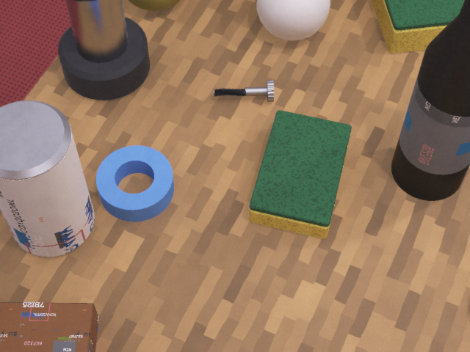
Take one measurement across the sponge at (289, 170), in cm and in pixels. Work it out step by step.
Actual size: about 6.4 cm
Edge pixels: (260, 164), (338, 182)
Size in the image = sqrt((338 - 260)^2 + (182 - 164)^2) = 80 px
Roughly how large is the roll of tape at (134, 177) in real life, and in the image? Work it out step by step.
Actual size: about 6.5 cm
Edge pixels: (126, 146), (145, 220)
Size in the image = sqrt((145 - 126)^2 + (220 - 146)^2) = 76 px
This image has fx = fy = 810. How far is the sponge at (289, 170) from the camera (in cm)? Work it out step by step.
Distance = focal length * actual size / size in the image = 810 * 6.4 / 80 = 64.8 cm
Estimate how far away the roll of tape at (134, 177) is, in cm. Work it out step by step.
Distance = focal length * actual size / size in the image = 810 * 6.5 / 76 = 69.3 cm
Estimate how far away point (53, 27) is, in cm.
171.7
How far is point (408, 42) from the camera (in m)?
0.742
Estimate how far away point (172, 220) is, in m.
0.657
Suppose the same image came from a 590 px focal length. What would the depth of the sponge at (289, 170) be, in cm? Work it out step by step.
Distance = focal length * actual size / size in the image = 590 * 6.4 / 80 = 47.2 cm
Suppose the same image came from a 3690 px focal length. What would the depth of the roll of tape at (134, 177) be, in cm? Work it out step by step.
Distance = focal length * actual size / size in the image = 3690 * 6.5 / 76 = 315.6 cm
